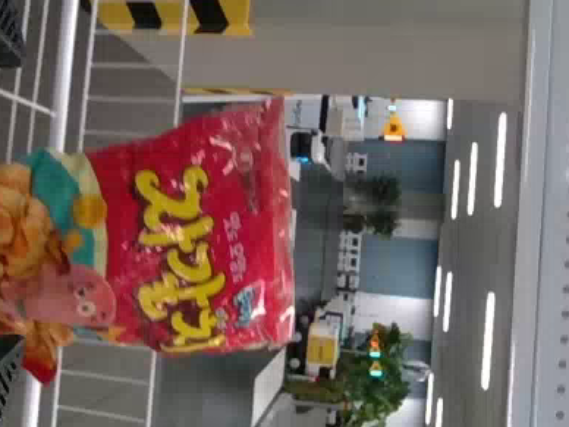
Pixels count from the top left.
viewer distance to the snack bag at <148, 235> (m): 0.33
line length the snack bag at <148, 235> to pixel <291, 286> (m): 0.13
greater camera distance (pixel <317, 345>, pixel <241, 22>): pixel <317, 345>
